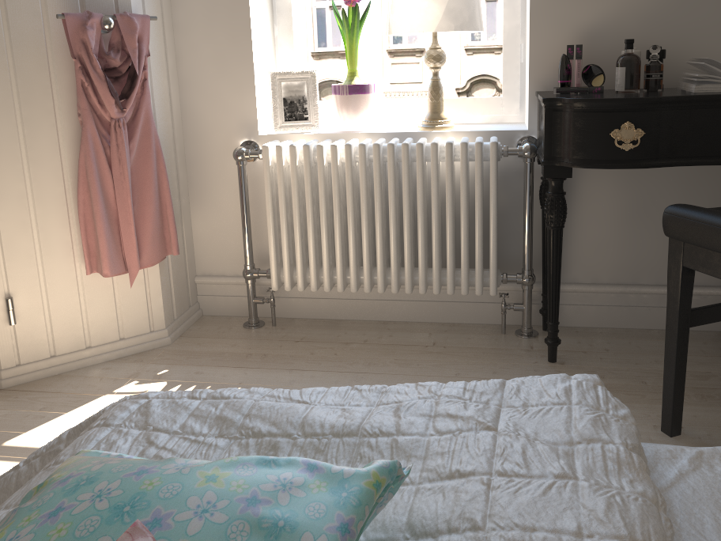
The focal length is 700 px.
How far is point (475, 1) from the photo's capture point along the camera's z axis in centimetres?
224

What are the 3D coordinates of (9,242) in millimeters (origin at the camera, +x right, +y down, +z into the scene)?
(-1058, -86, 2118)

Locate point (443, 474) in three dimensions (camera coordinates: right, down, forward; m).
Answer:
(0.08, 0.21, 0.73)

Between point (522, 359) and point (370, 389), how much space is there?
1.39 meters

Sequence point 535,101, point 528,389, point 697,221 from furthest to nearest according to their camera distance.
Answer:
1. point 535,101
2. point 697,221
3. point 528,389

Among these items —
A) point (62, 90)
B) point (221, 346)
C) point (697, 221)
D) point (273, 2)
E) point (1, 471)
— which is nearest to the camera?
point (697, 221)

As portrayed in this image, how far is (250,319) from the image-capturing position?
259 cm

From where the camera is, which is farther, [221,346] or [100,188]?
[221,346]

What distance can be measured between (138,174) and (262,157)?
41 centimetres

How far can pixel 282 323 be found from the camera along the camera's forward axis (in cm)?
262

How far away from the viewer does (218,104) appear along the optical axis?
2483 millimetres

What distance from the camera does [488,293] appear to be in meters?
2.50

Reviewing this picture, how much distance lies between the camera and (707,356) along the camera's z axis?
7.24ft

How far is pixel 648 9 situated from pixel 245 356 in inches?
67.4

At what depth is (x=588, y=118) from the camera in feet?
6.16

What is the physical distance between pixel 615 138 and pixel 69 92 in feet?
5.29

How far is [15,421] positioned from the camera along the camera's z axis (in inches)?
78.5

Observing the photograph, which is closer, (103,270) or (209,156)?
(103,270)

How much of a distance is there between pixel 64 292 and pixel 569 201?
1686mm

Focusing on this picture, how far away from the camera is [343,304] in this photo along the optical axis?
2611 millimetres

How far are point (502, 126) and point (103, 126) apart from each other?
1335 millimetres

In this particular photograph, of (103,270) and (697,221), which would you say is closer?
(697,221)

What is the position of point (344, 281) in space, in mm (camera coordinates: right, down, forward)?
(-56, 39, 2438)
